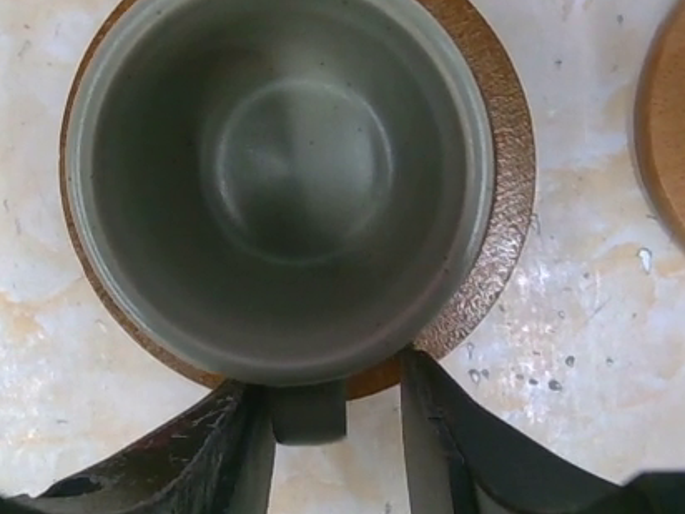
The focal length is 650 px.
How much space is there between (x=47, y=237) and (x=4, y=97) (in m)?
0.035

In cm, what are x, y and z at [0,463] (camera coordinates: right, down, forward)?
(-8.9, 5.4, 16.9)

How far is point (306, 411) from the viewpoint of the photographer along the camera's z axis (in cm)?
12.4

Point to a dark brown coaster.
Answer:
[506, 160]

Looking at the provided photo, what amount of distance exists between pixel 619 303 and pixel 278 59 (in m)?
0.102

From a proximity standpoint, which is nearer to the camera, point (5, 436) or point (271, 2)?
point (271, 2)

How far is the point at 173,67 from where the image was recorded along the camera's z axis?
119 mm

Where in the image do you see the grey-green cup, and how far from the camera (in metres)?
(275, 160), 0.141 metres

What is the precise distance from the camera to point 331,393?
0.123m

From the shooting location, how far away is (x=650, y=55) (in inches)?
6.20

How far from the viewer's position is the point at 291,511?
16.8 centimetres

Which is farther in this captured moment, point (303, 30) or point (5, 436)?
point (5, 436)

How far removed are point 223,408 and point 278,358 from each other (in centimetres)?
1.2

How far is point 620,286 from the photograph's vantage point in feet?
0.532

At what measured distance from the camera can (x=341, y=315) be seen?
12.1 cm

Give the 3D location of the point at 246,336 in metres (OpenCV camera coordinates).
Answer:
(-0.017, 0.014, 0.116)

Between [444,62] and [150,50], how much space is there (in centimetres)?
4.9

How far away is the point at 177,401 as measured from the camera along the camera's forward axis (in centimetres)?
16.7
